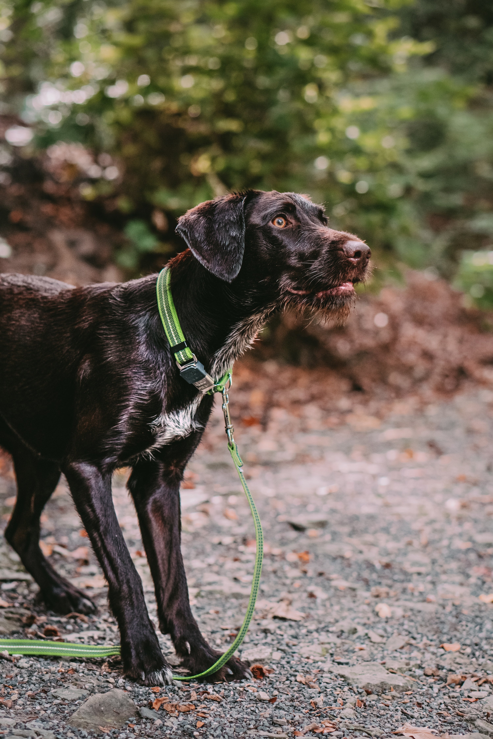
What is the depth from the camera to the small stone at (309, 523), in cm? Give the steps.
Edge pixels: (289, 525), (327, 519)
Physical span parallel to the image plane ≈ 31.1 cm
Apparent span = sqrt((327 - 289)^2 + (525 - 519)^2) = 38 px
Focal length ≈ 620 px
Distance from the camera = focal length * physical span / apparent span = 620 * 31.1 / 38 = 507.4 cm
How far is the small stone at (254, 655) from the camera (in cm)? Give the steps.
Edge pixels: (240, 657), (271, 652)
Physical span parallel to the image plane ≈ 15.8 cm
Apparent span = sqrt((271 - 240)^2 + (657 - 652)^2) = 31 px
Distance from the camera = focal length * physical span / apparent span = 620 * 15.8 / 31 = 316.0 cm
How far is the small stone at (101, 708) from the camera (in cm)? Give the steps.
Edge pixels: (66, 723), (134, 703)
Physical span parallel to the image plane ≈ 26.1 cm
Apparent span = sqrt((134 - 66)^2 + (723 - 703)^2) = 71 px
Distance from the camera = focal length * physical span / apparent span = 620 * 26.1 / 71 = 227.9 cm
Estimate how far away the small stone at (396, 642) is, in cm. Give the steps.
Edge pixels: (385, 642), (407, 642)
Physical span parallel to the image plane ≈ 11.1 cm
Apparent span = 407 - 385 = 22 px
Distance from the camera = focal length * physical span / apparent span = 620 * 11.1 / 22 = 312.8 cm
